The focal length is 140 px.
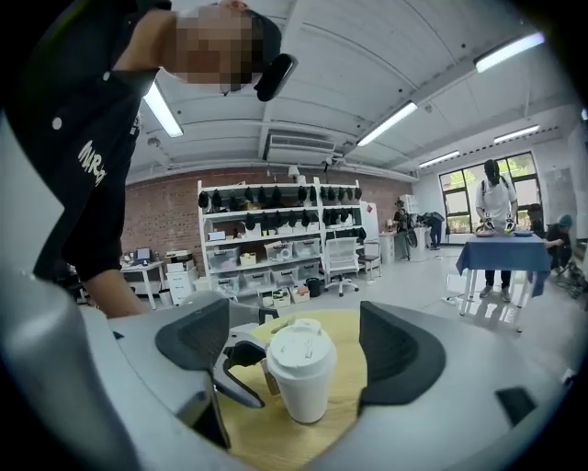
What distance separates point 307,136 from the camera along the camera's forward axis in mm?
2334

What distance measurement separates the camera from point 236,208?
2111 millimetres

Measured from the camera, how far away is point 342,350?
0.31m

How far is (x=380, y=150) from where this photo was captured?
9.474 feet

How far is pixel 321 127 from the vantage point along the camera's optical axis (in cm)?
219.9

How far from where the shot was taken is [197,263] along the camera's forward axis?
2.44 metres

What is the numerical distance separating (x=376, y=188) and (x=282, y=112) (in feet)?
11.15

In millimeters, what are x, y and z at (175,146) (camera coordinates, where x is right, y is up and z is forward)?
(-2284, 1696, 1974)

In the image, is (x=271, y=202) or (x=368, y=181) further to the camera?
(x=368, y=181)

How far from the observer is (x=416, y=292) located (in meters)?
1.56

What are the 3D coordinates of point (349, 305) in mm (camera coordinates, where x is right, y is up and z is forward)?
(774, -987, 1695)

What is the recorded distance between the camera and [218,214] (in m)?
1.99

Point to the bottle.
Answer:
[302,378]

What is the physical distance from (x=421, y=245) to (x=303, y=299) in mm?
4179

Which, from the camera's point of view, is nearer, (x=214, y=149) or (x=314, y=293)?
(x=314, y=293)

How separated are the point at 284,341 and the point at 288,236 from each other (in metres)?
2.15

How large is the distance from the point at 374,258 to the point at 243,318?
95.95 inches

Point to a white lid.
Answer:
(300, 349)

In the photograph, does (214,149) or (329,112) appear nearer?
(329,112)
